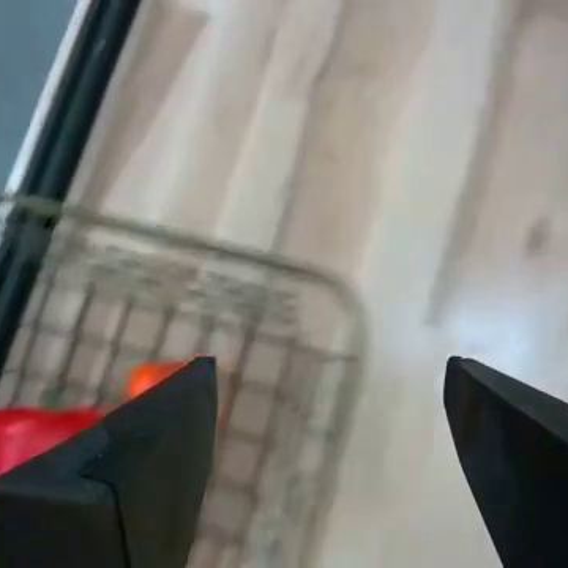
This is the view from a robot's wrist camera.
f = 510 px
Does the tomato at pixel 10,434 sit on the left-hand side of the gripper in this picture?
yes
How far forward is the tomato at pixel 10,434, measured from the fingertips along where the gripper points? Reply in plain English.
Still 3.9 in.
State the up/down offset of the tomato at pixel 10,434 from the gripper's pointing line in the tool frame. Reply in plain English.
The tomato at pixel 10,434 is 3.5 in down.
